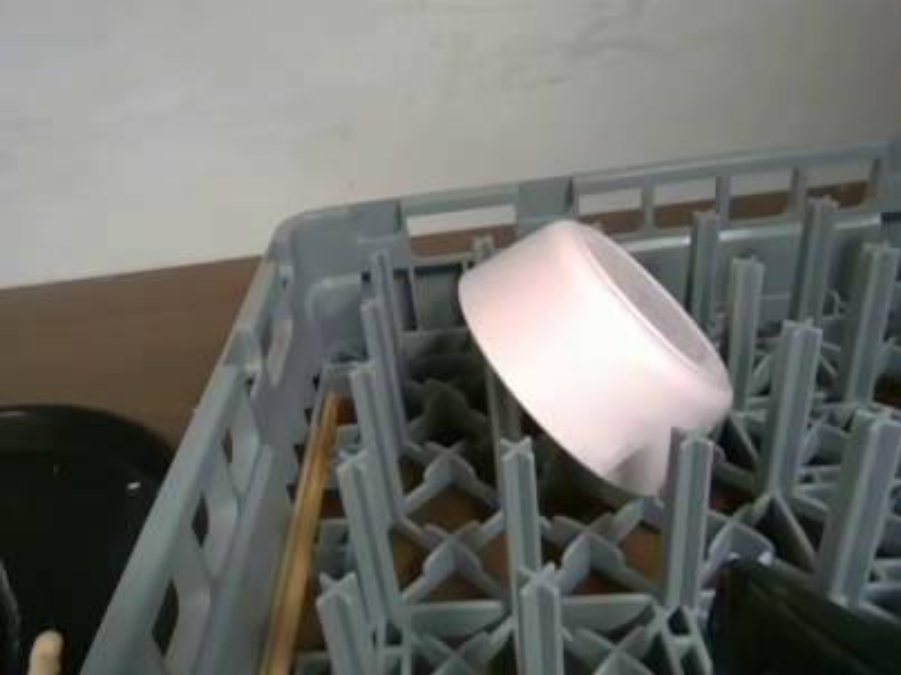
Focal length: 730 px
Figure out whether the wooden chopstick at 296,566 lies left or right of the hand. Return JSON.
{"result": "left"}
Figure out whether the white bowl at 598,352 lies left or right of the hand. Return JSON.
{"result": "right"}
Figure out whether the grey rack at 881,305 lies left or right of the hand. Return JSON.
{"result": "right"}
